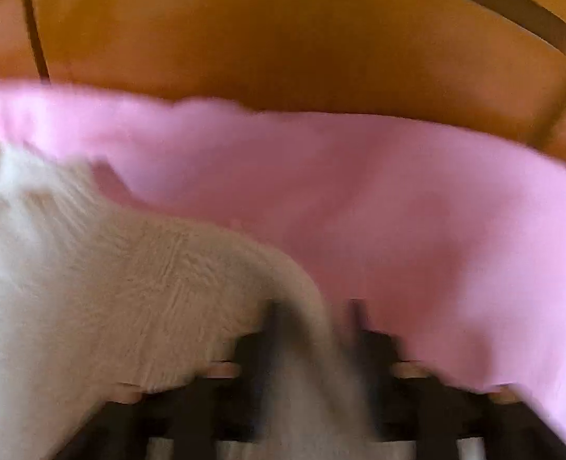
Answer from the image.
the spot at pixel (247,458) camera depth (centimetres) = 9.7
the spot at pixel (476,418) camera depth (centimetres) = 6.3
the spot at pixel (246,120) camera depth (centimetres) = 18.3
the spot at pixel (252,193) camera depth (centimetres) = 16.0
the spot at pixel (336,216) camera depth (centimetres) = 15.4
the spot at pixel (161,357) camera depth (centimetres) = 12.1
